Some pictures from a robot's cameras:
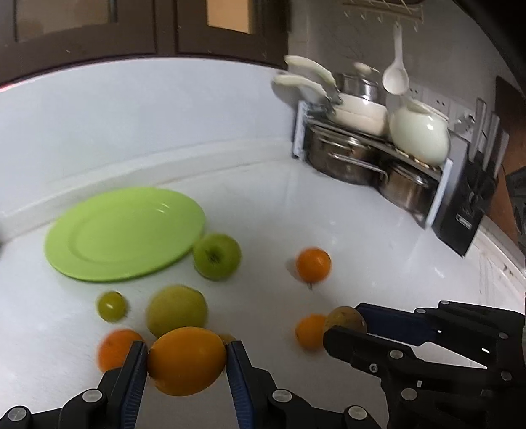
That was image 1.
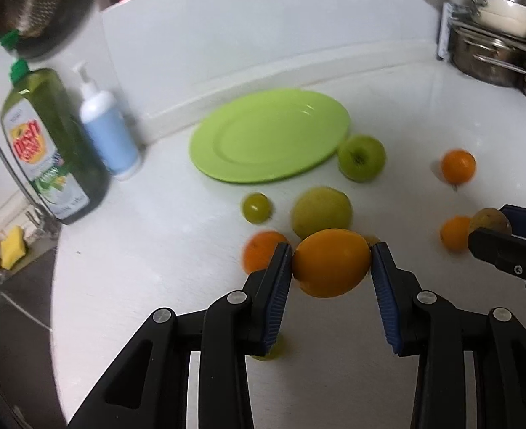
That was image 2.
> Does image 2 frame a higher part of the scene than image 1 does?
no
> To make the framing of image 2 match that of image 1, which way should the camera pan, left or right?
right
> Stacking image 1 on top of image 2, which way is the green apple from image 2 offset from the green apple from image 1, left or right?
right
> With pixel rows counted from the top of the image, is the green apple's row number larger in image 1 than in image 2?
yes
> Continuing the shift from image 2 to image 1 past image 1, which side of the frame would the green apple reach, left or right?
left
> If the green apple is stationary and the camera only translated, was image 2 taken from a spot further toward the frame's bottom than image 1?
yes
